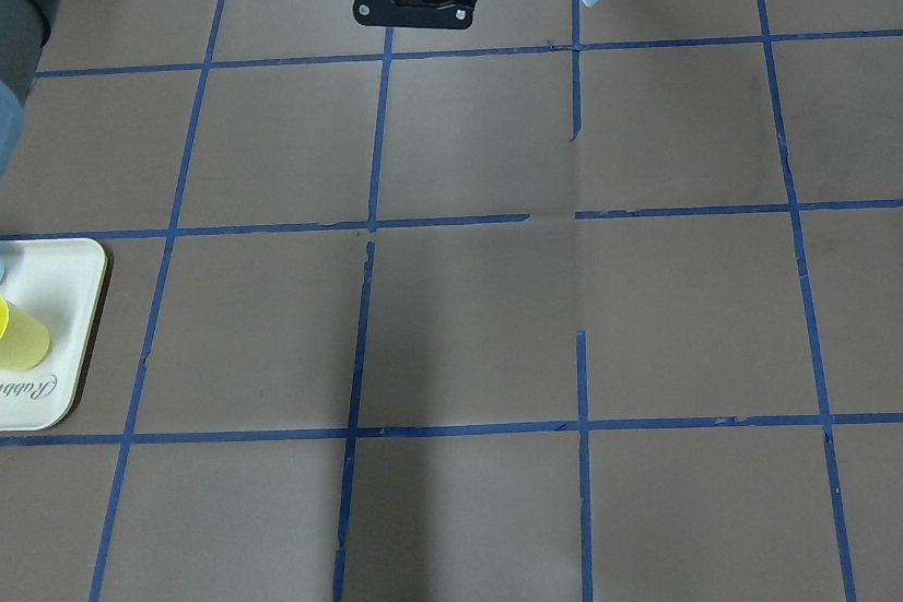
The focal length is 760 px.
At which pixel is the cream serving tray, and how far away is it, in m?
(60, 282), 0.879 m
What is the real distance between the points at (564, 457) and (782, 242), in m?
0.34
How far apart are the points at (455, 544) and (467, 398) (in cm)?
14.2
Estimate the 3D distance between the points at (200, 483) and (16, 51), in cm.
58.6
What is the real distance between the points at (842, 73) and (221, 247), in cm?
77.8
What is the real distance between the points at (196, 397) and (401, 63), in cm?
46.7
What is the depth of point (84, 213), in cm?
92.0
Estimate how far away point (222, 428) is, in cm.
80.2
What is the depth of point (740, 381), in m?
0.80
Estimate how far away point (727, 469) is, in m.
0.76
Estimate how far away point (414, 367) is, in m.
0.82
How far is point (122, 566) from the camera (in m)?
0.75
